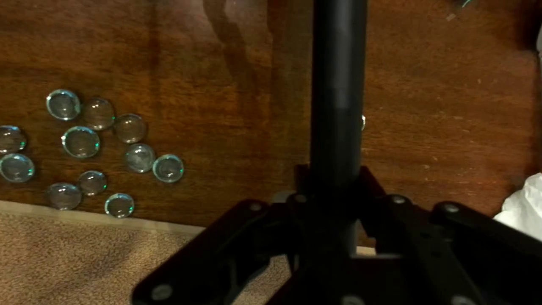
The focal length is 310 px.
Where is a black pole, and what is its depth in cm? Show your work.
Position in the image: (339, 23)
Opposite edges: (311, 123), (361, 124)
Size in the image = sqrt((361 - 311)**2 + (124 - 123)**2) = 50 px
Real size ~ 2.3 cm
Distance from the camera = focal length * real size / size in the image = 310 * 2.3 / 50 = 14.3 cm
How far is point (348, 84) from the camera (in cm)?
14.0
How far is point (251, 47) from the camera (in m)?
0.209
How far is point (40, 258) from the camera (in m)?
0.215
